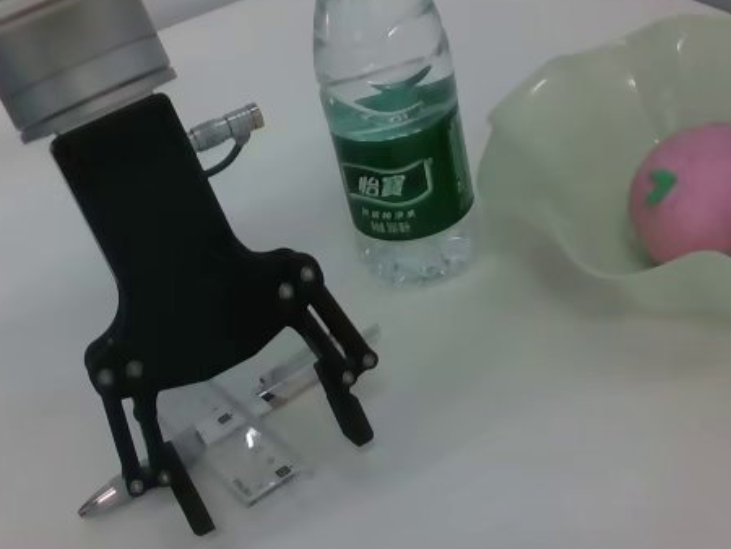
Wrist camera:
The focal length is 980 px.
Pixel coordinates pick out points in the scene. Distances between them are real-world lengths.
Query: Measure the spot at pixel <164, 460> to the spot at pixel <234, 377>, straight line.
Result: 95 mm
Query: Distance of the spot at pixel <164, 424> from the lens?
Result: 421 mm
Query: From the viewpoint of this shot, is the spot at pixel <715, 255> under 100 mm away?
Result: no
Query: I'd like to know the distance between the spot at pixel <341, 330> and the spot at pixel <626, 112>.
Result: 230 mm
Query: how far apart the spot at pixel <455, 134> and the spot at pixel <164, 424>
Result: 179 mm
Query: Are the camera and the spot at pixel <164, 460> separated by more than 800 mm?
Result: no
